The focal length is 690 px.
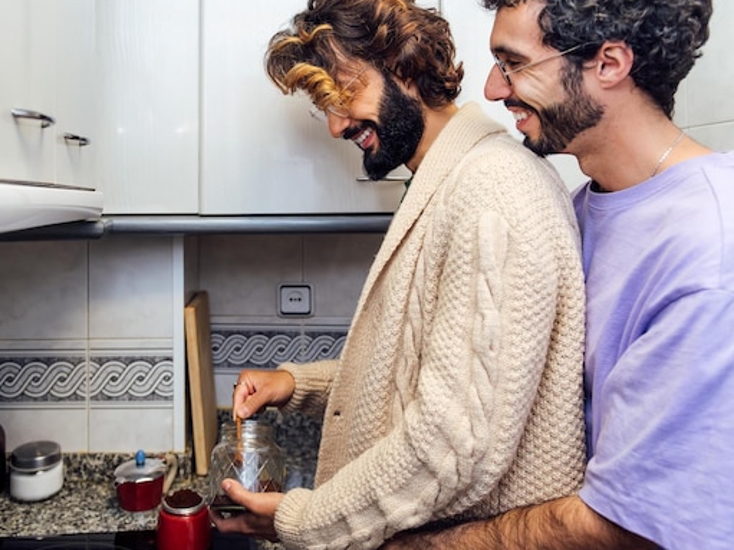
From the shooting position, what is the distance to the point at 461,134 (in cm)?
89

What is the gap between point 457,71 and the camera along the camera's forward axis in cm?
106

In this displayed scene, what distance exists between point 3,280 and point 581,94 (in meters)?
1.19

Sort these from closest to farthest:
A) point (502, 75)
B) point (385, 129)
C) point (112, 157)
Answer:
point (502, 75) → point (385, 129) → point (112, 157)

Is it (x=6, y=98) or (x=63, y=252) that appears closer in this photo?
(x=6, y=98)

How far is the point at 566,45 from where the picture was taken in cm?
80

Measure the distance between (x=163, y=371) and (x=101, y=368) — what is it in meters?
0.13

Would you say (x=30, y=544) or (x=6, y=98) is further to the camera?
(x=30, y=544)

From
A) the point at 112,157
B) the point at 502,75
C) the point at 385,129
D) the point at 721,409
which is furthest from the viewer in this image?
the point at 112,157

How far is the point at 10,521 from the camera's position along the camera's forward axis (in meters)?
1.26

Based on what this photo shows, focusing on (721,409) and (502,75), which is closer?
(721,409)

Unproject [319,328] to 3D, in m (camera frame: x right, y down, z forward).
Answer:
(-0.11, 0.12, 1.61)

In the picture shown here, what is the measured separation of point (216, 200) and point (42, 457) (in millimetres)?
617

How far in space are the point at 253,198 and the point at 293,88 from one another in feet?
0.85

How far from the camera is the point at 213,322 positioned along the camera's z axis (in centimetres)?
160

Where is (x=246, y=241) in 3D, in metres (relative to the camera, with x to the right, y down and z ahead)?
(-0.28, -0.08, 1.60)

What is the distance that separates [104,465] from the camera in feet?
4.64

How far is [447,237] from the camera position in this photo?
790 mm

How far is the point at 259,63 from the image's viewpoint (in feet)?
4.06

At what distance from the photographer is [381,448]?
791 millimetres

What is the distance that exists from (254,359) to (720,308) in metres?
1.14

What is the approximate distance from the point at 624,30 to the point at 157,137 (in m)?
0.80

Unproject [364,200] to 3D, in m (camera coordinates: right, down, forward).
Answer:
(-0.01, -0.14, 1.26)
